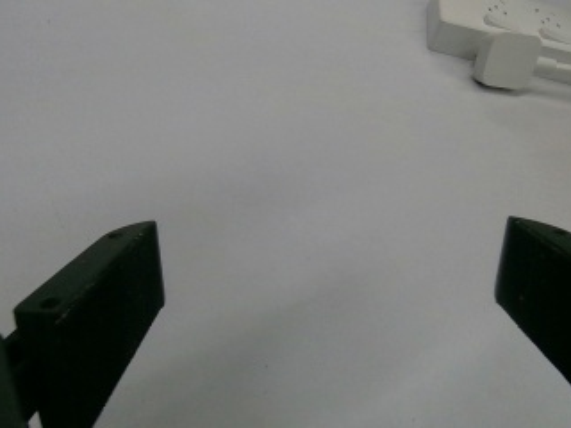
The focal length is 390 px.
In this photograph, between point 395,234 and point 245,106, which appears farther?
point 245,106

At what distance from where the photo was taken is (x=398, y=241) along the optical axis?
0.592 ft

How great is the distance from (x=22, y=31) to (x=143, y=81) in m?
0.09

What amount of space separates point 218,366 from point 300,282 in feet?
0.15

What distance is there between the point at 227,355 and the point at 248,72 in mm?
184

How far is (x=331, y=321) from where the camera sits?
151 mm

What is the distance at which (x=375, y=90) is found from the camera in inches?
10.20

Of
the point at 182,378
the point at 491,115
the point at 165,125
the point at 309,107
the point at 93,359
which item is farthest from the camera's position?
the point at 491,115

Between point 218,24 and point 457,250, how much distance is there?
23.1cm

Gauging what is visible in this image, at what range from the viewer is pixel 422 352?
148 mm

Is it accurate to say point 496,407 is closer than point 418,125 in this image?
Yes

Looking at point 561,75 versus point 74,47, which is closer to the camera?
point 74,47

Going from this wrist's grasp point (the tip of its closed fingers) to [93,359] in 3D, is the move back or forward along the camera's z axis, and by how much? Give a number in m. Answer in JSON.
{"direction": "back", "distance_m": 0.046}

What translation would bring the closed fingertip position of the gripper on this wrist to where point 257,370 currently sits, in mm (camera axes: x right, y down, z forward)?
(-20, 48, 23)

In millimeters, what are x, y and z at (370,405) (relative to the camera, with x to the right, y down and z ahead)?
(29, 67, 133)

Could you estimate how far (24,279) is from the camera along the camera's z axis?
5.77 inches

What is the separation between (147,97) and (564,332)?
0.22 m

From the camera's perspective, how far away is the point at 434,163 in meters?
0.22

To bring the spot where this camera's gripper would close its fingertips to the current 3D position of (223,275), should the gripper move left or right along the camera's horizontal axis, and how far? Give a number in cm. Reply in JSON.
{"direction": "left", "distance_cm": 3.6}

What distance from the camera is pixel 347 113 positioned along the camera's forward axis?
23.9 cm

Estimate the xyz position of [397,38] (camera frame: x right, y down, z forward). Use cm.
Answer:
(9.0, -14.2, 31.2)

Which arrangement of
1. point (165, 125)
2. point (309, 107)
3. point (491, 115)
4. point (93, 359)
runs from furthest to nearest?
1. point (491, 115)
2. point (309, 107)
3. point (165, 125)
4. point (93, 359)

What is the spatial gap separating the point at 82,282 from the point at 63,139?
15.7cm

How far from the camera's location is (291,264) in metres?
0.17

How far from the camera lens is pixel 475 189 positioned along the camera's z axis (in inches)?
8.27

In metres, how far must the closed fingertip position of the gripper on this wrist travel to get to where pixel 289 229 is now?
0.07

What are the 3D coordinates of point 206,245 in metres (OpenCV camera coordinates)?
(-0.034, 0.013, 0.166)
